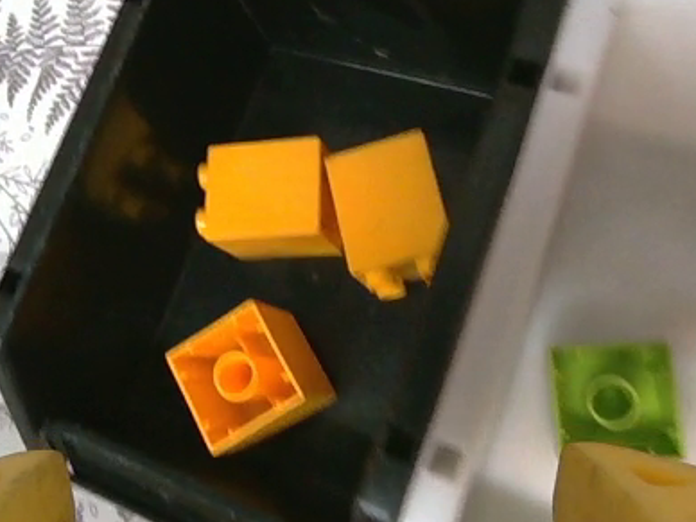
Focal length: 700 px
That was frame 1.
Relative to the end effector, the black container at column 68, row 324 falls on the left.
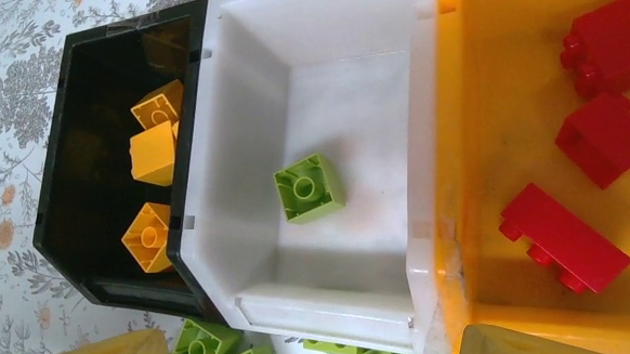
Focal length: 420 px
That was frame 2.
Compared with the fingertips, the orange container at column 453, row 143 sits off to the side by 0.053m to the right.
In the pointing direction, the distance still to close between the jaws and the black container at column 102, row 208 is 0.191m.
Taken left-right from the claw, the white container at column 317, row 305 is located 0.004m to the right.
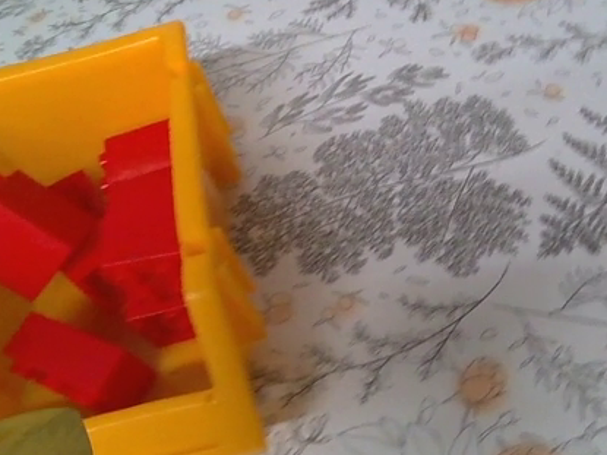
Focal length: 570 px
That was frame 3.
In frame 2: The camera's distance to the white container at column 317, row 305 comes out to 0.209m.
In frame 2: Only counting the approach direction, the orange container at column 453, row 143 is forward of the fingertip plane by 0.080m.
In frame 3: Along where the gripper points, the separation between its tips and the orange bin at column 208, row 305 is 0.083m.
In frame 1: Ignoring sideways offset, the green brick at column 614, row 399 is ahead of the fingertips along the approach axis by 0.080m.
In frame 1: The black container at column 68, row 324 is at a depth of 0.209m.
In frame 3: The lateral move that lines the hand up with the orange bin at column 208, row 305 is 0.050m to the left.
